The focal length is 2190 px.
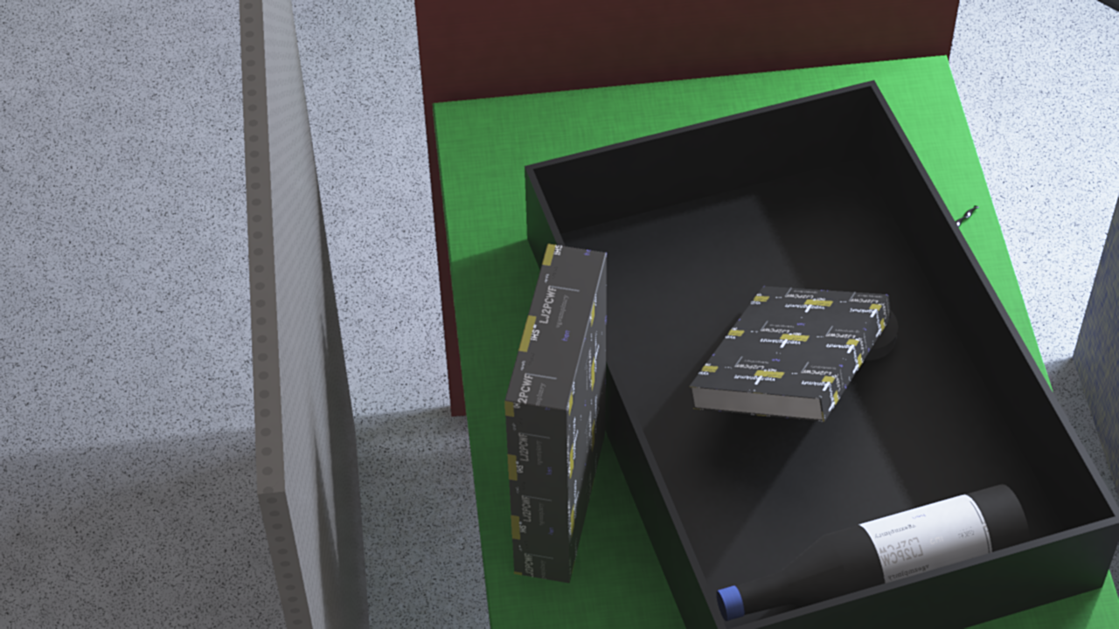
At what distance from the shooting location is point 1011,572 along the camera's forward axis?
2.045 meters

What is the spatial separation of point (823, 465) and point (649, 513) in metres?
0.201

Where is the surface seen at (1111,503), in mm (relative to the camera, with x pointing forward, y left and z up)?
(2048, -516, -177)

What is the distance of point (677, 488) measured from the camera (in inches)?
86.77

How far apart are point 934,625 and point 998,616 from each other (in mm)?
72

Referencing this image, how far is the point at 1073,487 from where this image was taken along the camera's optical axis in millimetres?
2118

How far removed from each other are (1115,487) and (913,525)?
38.76 inches

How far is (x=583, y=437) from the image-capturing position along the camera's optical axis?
206.7 cm

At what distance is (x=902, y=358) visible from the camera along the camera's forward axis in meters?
2.301

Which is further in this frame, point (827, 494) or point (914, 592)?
point (827, 494)

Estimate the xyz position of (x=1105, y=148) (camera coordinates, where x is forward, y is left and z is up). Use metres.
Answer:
(3.359, -0.837, 0.255)

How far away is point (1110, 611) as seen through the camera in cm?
211.4

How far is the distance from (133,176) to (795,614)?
1691mm

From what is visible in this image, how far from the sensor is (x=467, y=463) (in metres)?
3.014

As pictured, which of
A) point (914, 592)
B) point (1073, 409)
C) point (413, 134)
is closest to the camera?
point (914, 592)

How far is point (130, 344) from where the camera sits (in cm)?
314.8

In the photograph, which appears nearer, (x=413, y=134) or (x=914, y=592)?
(x=914, y=592)

